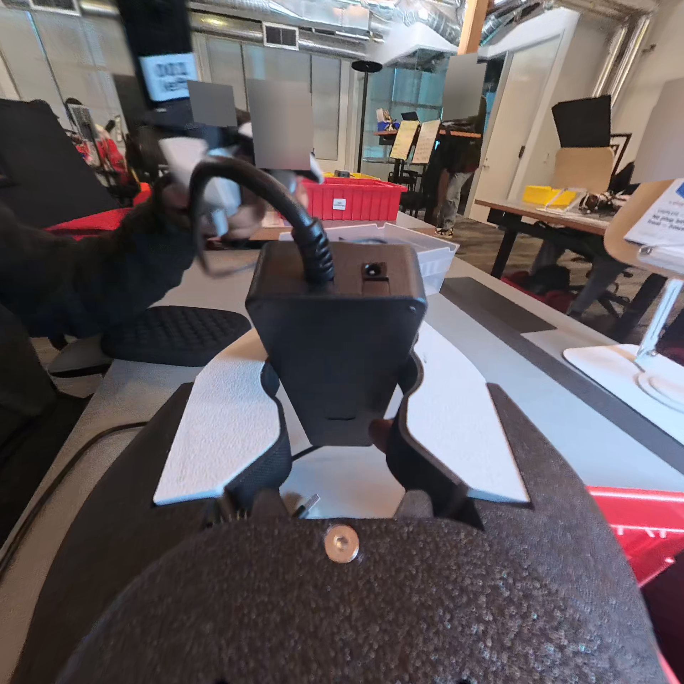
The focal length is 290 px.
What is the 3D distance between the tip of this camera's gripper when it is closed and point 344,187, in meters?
0.850

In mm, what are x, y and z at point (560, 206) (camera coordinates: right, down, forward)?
(1423, -882, 1872)

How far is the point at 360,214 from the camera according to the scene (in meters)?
0.932

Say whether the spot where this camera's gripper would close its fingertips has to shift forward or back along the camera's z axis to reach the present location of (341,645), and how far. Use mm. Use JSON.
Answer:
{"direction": "back", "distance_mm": 105}

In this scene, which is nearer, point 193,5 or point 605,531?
point 605,531

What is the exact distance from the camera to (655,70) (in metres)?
3.356

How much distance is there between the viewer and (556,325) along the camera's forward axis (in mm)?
522

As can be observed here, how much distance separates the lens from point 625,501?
0.476 ft

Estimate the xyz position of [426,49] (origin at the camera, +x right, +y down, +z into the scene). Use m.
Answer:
(1.455, -5.004, 4.913)

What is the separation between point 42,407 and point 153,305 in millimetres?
276

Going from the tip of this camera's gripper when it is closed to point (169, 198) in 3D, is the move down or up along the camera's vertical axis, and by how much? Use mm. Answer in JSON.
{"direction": "up", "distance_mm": 130}

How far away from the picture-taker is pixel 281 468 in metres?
0.074

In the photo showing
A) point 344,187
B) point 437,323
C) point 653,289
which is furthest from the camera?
point 653,289

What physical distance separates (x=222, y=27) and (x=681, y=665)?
766.7cm

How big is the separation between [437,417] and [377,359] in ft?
0.081

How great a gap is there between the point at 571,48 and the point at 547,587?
5975 mm

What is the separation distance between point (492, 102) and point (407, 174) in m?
2.597

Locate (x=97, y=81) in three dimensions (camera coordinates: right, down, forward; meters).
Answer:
(-4.013, -4.282, 4.709)

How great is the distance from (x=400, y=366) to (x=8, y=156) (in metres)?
1.209

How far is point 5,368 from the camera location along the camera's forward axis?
0.252 meters

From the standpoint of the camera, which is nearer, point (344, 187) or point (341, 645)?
point (341, 645)

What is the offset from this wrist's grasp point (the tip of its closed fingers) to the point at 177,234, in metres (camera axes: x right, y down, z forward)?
(-0.184, -0.112, 0.177)

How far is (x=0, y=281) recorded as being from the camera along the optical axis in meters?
0.304

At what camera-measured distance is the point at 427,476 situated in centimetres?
6.7

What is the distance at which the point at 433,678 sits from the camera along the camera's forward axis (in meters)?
0.037

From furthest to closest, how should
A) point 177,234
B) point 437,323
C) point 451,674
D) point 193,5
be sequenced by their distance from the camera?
point 193,5
point 437,323
point 177,234
point 451,674
